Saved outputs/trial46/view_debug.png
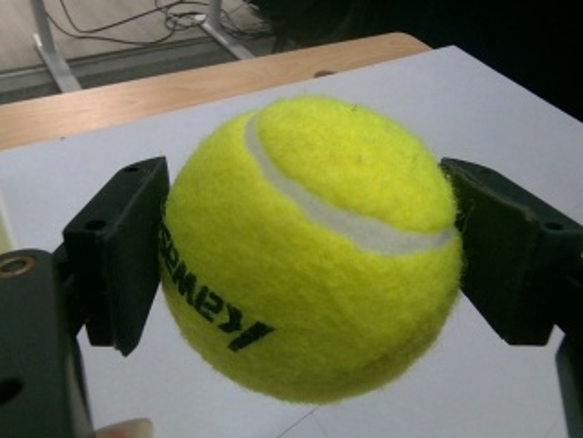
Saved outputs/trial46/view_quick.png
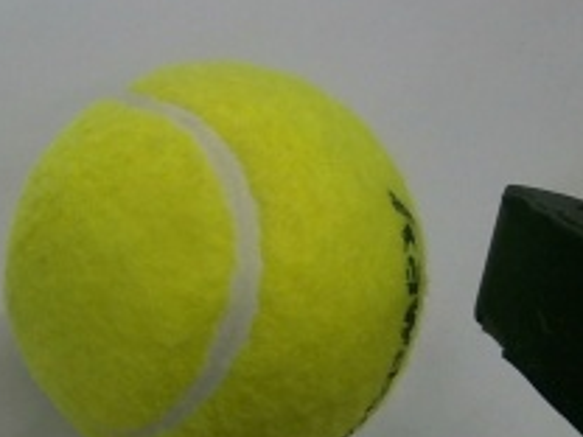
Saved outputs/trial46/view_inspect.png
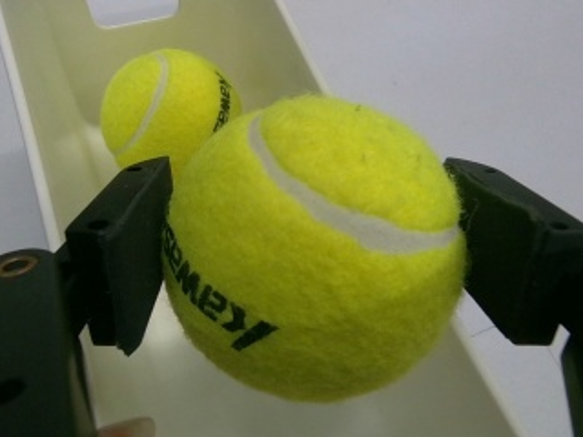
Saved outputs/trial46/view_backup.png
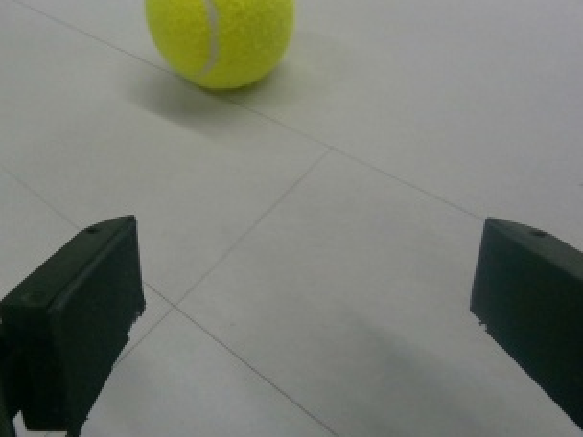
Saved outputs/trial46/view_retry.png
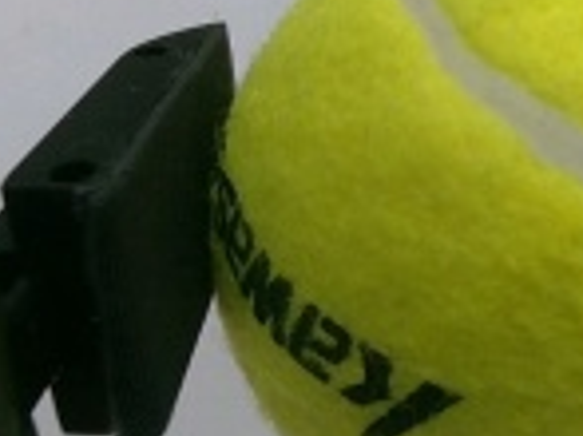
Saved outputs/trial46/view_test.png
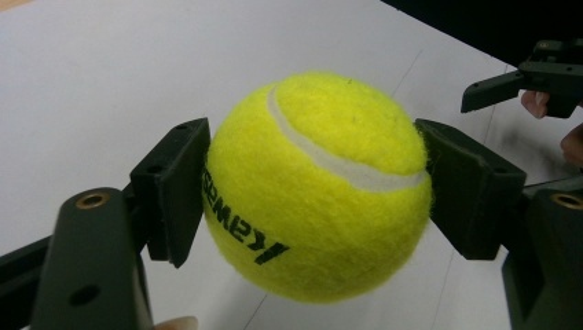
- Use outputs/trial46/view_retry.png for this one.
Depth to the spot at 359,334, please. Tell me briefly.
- 7.6 centimetres.
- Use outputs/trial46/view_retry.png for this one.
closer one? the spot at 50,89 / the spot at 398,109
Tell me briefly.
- The spot at 398,109 sits closer.
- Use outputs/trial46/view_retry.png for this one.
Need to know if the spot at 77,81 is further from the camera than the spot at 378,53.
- yes
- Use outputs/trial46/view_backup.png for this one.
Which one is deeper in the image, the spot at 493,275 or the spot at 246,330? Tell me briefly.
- The spot at 246,330.
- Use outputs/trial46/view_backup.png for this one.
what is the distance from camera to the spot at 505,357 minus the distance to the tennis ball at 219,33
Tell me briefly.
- Close to -3.7 centimetres.
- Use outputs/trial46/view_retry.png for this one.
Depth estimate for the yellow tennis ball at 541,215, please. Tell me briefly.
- Estimated at 6.5 centimetres.
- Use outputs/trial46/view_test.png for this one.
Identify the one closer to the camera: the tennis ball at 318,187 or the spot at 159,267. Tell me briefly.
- Closer: the tennis ball at 318,187
